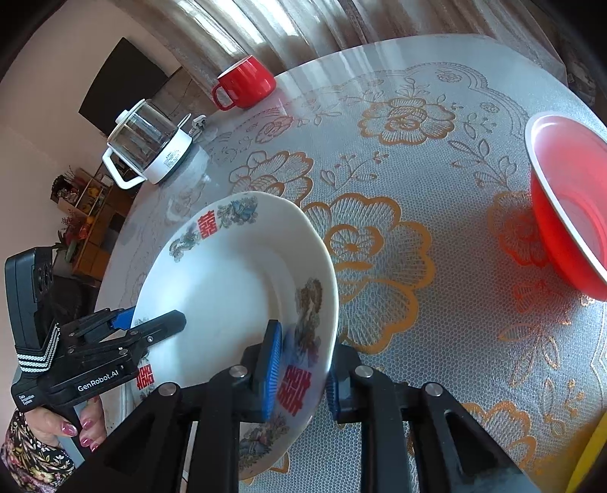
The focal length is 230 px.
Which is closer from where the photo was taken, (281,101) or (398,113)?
(398,113)

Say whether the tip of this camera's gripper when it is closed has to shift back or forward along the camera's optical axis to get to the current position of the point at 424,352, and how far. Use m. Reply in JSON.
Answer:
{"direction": "back", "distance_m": 0.032}

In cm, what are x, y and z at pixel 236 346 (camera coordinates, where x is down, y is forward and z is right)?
(5.5, 14.5, -4.1)

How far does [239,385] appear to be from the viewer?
0.072 metres

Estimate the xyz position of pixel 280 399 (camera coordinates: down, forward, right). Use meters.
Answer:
(0.063, 0.096, -0.008)

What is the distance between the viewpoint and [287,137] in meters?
0.235

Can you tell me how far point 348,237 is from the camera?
0.480ft

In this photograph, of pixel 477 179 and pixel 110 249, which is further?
pixel 110 249

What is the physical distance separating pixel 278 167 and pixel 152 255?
21.7 cm

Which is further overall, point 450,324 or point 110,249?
point 110,249

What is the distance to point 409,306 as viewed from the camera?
0.363ft

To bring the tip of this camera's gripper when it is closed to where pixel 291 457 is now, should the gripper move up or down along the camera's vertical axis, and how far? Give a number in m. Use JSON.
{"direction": "down", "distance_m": 0.076}

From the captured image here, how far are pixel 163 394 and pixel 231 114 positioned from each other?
0.482m

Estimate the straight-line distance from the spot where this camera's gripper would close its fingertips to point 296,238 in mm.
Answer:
51

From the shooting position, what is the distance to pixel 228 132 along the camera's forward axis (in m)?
0.338

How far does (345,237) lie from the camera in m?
0.147

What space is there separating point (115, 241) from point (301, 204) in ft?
10.637

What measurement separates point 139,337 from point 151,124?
0.415 meters

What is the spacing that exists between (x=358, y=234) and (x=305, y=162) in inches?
3.87

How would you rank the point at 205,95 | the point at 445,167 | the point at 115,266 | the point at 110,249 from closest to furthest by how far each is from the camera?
1. the point at 445,167
2. the point at 115,266
3. the point at 205,95
4. the point at 110,249

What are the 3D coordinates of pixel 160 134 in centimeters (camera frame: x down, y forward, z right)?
(-25.8, 34.8, -27.1)

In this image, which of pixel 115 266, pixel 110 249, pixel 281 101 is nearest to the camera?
pixel 281 101

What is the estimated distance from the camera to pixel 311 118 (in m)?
0.232

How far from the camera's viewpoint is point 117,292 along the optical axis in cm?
32.3

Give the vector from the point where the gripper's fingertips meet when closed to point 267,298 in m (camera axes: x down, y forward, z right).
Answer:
(-0.015, 0.018, -0.020)

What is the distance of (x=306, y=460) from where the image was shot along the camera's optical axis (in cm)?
9.8

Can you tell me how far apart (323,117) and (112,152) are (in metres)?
0.418
